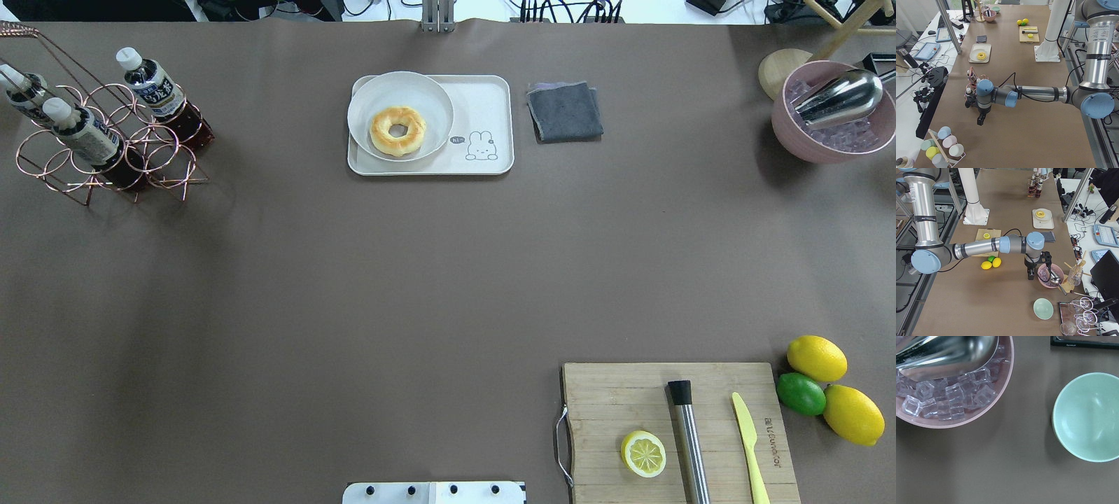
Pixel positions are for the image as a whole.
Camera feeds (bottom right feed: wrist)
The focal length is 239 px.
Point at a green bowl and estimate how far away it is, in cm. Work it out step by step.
Pixel: (1097, 418)
Edges: (1077, 457), (1117, 377)
Apparent span = sqrt((1117 - 1077)**2 + (457 - 377)**2) = 89 px
Physical span ~ 13.6 cm
Distance = focal length * physical span / apparent span = 239 * 13.6 / 89 = 36.5 cm
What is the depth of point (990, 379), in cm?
35.4
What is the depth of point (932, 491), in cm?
40.4
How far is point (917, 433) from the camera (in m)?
0.407
